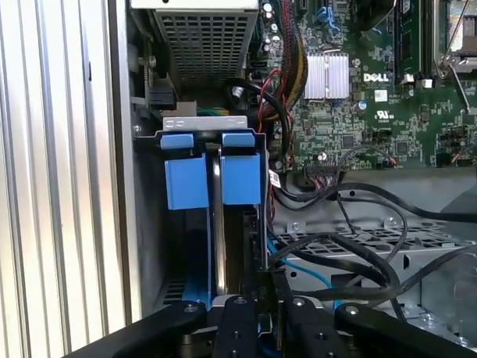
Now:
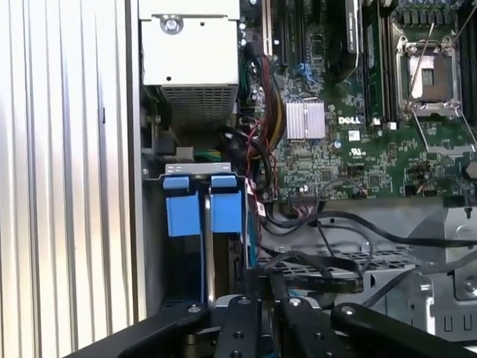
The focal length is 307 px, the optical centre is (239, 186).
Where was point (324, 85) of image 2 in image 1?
[348, 35]
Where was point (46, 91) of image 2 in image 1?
[19, 41]
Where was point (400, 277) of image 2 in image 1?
[443, 258]
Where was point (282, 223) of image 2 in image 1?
[297, 196]
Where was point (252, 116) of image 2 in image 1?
[265, 69]
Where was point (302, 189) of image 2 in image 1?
[320, 157]
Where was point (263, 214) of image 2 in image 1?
[278, 185]
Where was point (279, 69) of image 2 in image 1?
[295, 16]
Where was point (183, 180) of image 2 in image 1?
[187, 138]
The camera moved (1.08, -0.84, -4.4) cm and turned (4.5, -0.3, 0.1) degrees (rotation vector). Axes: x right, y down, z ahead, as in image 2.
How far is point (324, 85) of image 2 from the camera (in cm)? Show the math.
Match in image 1: (348, 35)
Lens distortion: small
Without the rotation = (348, 35) rotated by (-4.5, 0.3, -0.1) degrees = (346, 63)
Shift in x = 346 - 324 = 22 px
Pixels from centre = 346 - 239 = 107 px
Depth = (focal length × move right - pixels from centre × move ahead) / shift = (307 × 1.08 - 107 × (-4.4)) / 22 = (331.56 - (-470.8)) / 22 = 802.36 / 22 = 36.5 cm
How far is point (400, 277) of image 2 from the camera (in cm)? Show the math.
Match in image 1: (443, 258)
Lens distortion: small
Without the rotation = (443, 258) rotated by (-4.5, 0.3, -0.1) degrees = (450, 284)
Shift in x = 450 - 400 = 50 px
Pixels from centre = 450 - 239 = 211 px
Depth = (focal length × move right - pixels from centre × move ahead) / shift = (307 × 1.08 - 211 × (-4.4)) / 50 = (331.56 - (-928.4)) / 50 = 1259.96 / 50 = 25.2 cm
